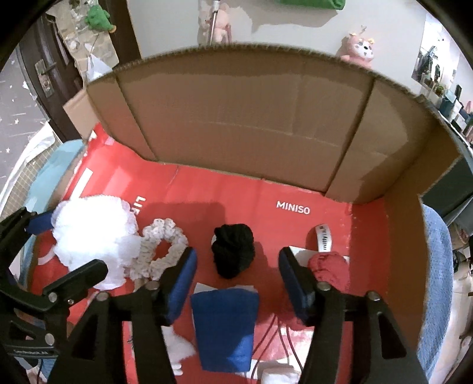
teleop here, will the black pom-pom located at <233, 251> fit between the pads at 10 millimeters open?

no

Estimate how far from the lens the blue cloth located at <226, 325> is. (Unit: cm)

11.9

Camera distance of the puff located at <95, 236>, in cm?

11.7

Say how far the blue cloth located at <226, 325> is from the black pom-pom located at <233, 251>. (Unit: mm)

61

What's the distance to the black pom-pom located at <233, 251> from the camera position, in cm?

13.3

